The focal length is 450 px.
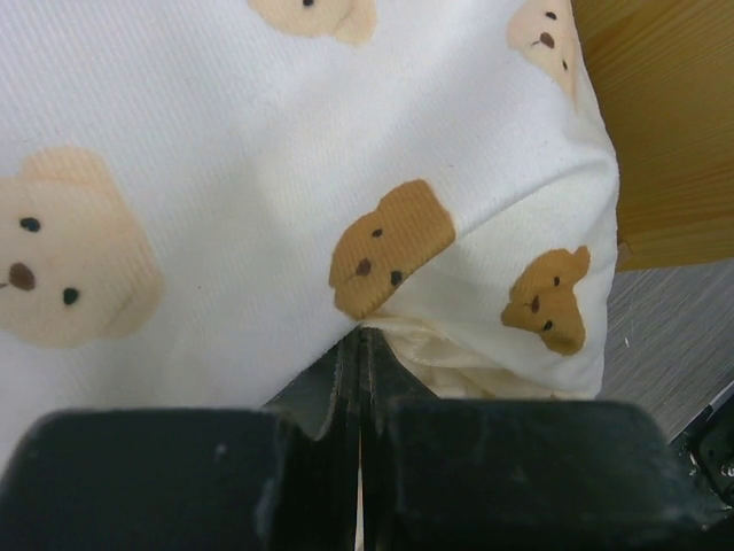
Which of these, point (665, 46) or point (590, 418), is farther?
point (665, 46)

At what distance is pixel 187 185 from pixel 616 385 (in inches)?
14.91

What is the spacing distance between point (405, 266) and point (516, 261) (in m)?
0.037

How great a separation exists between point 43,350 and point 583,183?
0.517ft

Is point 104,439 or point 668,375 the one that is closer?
point 104,439

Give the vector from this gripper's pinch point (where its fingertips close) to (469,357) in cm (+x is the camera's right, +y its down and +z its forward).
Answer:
(3.8, 0.9, 0.4)

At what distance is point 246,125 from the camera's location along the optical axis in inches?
4.60

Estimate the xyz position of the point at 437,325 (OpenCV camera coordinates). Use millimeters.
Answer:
(23, 15, 147)

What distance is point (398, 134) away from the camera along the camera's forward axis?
129mm

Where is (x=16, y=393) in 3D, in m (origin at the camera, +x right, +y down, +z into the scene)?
(-0.086, 0.028, 0.109)

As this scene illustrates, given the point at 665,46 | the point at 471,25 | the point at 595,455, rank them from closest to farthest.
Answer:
the point at 595,455
the point at 471,25
the point at 665,46

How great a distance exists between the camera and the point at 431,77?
132 millimetres

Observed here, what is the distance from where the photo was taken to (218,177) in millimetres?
116

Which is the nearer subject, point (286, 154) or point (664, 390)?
point (286, 154)

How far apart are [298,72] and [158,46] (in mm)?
35

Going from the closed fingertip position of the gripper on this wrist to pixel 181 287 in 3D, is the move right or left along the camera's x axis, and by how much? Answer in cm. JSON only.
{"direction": "left", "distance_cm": 4.6}

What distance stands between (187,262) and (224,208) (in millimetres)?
17

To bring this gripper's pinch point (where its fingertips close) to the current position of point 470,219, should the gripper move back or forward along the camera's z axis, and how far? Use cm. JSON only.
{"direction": "back", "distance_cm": 2.1}

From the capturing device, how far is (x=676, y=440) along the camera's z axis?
1.265 feet

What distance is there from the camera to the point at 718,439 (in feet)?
1.272

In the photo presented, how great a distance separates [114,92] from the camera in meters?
0.107

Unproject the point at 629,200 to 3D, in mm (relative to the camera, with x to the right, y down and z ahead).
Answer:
(141, -42, 241)

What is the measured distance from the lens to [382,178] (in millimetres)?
128

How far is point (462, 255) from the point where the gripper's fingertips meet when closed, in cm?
4.3

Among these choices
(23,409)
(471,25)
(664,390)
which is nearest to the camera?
(23,409)

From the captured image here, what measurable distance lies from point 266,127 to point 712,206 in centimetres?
20.3

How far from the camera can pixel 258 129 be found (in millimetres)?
118
